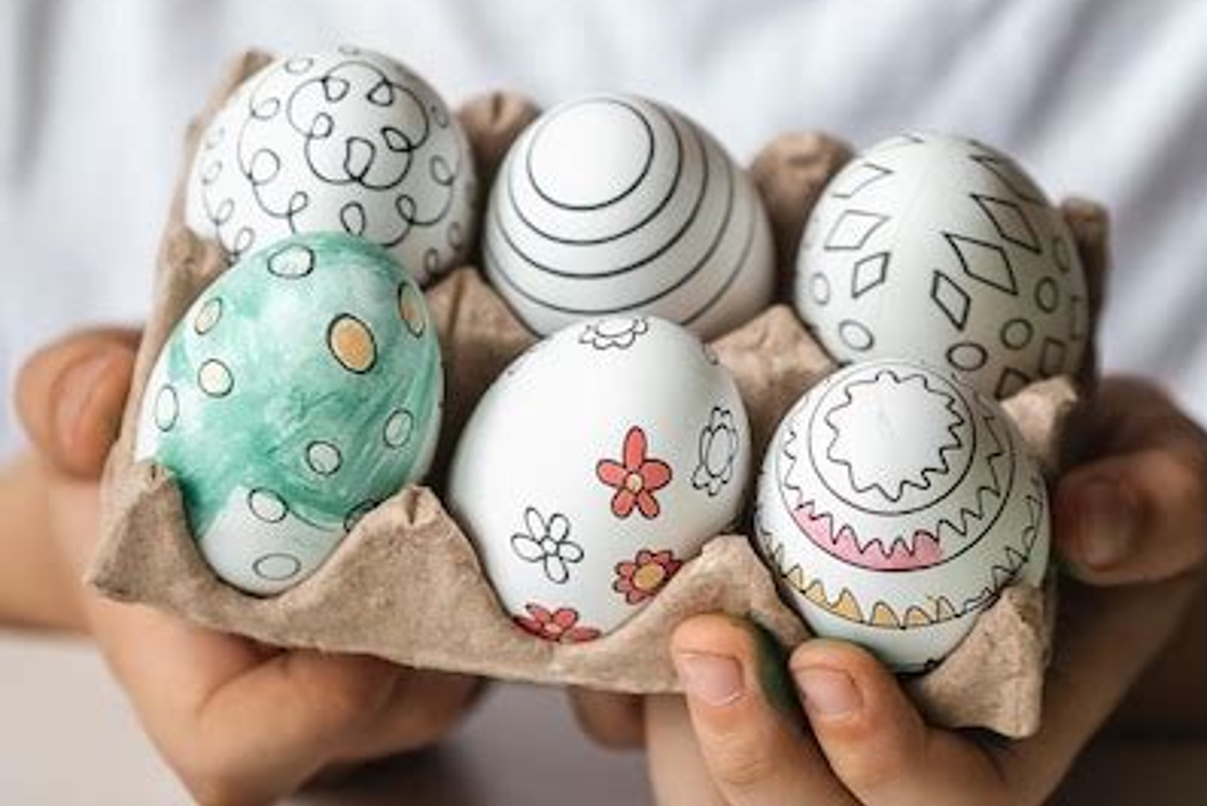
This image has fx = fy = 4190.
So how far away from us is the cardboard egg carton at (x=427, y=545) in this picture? 64.7 cm
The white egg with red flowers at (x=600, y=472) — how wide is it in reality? 4.1 cm
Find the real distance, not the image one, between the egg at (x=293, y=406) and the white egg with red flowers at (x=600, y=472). 4.8 cm
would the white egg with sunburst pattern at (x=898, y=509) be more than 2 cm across yes
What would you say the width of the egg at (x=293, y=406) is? 4.4 cm
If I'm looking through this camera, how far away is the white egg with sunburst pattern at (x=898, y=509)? 63.3 cm
